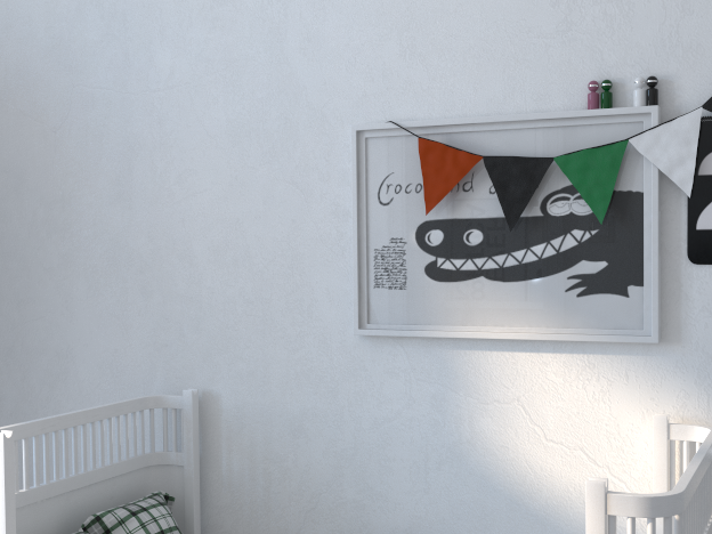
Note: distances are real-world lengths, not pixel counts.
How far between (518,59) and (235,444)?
3.83 feet

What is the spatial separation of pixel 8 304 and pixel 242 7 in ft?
3.52

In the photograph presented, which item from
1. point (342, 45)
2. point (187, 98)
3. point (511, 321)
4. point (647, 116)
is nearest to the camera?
point (647, 116)

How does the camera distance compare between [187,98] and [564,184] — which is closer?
[564,184]

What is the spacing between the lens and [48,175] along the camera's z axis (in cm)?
280

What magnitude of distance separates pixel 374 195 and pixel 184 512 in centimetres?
95

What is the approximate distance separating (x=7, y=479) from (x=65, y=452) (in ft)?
1.07

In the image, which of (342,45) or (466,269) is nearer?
(466,269)

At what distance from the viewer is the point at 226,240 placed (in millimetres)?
2559

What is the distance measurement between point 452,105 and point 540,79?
8.2 inches

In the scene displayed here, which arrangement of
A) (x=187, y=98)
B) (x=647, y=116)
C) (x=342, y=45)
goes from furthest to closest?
(x=187, y=98), (x=342, y=45), (x=647, y=116)

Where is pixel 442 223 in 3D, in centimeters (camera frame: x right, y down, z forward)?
(20, -10, 228)

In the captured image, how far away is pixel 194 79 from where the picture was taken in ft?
8.50

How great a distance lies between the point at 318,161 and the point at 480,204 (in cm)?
43

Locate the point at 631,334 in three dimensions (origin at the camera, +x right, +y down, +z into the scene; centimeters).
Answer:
(58, 14, 211)

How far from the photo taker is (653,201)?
2.08 m

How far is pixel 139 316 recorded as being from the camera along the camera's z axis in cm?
268

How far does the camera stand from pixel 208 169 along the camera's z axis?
258 cm

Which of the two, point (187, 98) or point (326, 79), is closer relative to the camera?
point (326, 79)

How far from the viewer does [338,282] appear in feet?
7.96

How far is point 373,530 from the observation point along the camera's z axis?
7.87ft

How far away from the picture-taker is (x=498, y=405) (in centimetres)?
226

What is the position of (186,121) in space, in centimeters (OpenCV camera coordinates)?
(-43, -37, 260)
